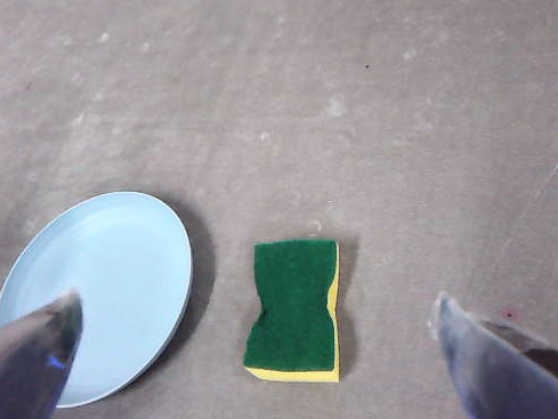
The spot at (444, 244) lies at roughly 40 centimeters from the camera.
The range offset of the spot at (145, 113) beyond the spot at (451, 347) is 46 centimeters.
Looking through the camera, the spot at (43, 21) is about 75 centimeters away.
